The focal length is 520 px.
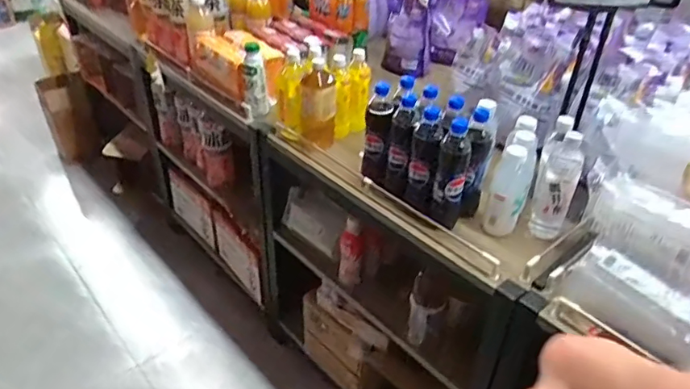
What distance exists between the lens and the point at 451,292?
103.5 centimetres

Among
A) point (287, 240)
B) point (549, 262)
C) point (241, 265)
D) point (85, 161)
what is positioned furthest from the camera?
point (85, 161)

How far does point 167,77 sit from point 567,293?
1.409 metres

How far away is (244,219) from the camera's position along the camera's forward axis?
1.672 meters

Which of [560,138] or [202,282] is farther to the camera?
[202,282]

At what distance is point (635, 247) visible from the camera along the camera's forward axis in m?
0.800

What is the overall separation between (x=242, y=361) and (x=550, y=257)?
1185 mm

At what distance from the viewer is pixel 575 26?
4.236ft

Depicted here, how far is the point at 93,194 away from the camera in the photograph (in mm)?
2639

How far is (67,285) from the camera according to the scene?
6.858 feet

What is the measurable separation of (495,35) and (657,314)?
79.2cm

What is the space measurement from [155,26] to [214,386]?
3.976 ft

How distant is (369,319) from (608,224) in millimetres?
692

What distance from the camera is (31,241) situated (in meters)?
2.214

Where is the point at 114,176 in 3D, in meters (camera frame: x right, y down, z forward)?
(-1.148, -0.090, 2.579)

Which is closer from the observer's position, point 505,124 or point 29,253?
point 505,124

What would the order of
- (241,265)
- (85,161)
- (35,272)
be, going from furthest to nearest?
(85,161) > (35,272) > (241,265)

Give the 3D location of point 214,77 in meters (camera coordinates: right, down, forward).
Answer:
(-0.378, -0.340, 1.507)

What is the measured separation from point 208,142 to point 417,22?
0.780 metres

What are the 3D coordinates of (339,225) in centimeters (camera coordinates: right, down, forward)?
(-1.3, 7.9, 131.5)

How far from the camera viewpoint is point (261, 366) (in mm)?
1977

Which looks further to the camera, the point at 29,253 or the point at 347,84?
the point at 29,253

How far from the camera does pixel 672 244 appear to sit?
2.482 feet
